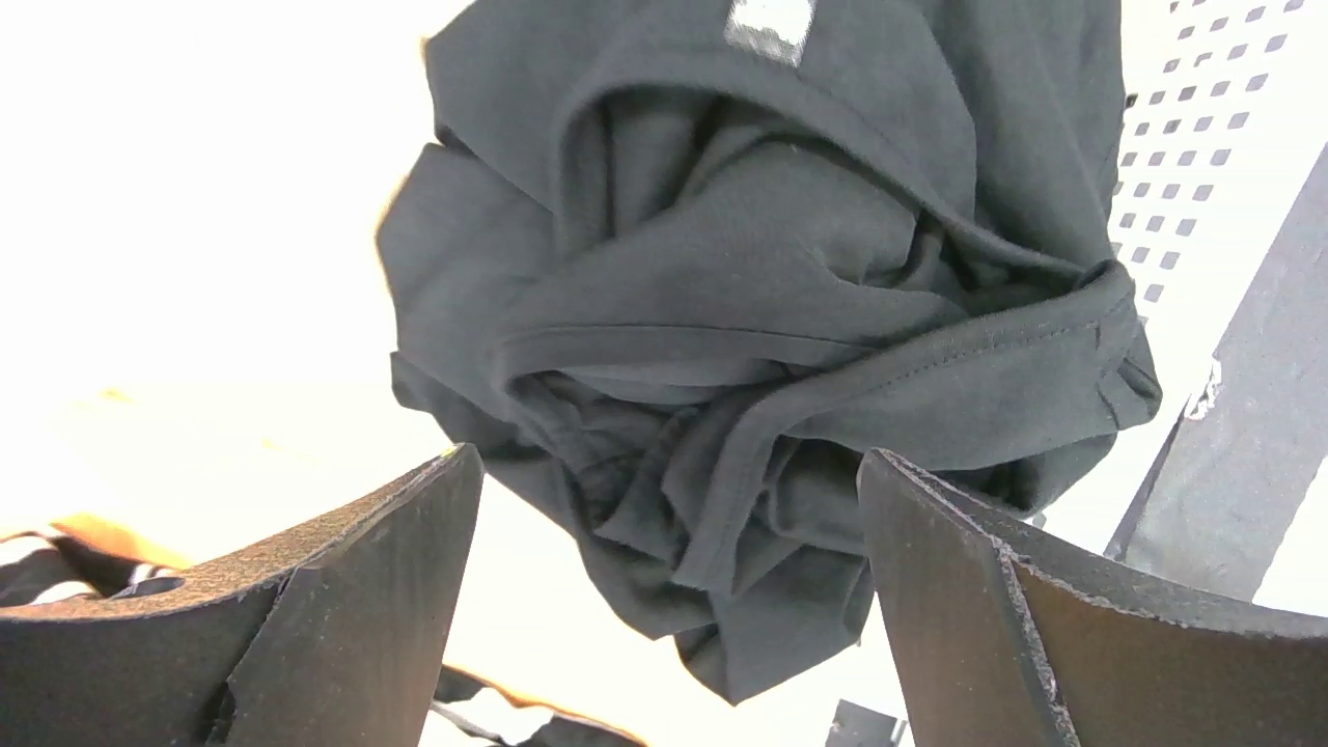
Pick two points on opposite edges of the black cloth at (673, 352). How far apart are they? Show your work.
Actual size ~ 24.7 cm
Edges: (393, 352), (1151, 352)
Apparent size = 1151 - 393 = 758 px
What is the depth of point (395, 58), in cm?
33.2
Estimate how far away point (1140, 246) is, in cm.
21.6
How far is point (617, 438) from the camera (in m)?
0.226
